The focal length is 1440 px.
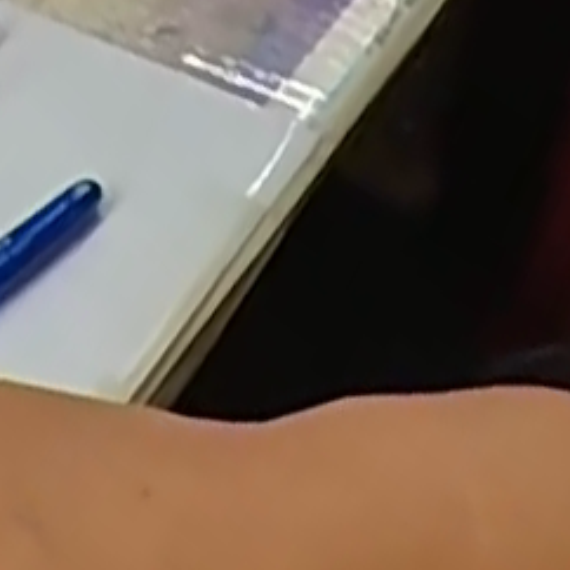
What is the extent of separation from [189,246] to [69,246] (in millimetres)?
33

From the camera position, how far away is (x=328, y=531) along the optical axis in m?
0.192

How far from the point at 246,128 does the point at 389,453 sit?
0.219 meters

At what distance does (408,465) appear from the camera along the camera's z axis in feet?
0.692

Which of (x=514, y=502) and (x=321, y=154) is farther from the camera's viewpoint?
(x=321, y=154)

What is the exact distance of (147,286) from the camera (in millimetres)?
391

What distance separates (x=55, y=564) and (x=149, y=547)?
0.49 inches

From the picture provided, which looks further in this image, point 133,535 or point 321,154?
point 321,154

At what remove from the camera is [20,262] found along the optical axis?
38.3 centimetres

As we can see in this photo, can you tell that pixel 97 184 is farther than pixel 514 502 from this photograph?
Yes

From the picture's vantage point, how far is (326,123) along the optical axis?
42.1cm

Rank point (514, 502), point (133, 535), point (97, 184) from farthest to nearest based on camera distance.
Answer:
point (97, 184) → point (514, 502) → point (133, 535)

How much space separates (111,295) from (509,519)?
0.204 meters

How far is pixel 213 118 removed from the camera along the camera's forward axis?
0.422 m

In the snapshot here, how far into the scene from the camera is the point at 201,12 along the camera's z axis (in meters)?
0.446

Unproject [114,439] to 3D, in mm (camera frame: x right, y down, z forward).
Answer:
(-23, 20, 192)

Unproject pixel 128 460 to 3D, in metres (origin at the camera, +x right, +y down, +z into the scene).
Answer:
(-0.020, 0.023, 0.190)

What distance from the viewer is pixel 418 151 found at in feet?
3.875

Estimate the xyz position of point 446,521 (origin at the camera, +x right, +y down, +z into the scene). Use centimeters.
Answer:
(2.2, 3.2, 20.1)

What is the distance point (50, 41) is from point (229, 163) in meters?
0.075

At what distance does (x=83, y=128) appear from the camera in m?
0.419

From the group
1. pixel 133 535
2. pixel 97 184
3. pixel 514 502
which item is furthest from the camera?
pixel 97 184
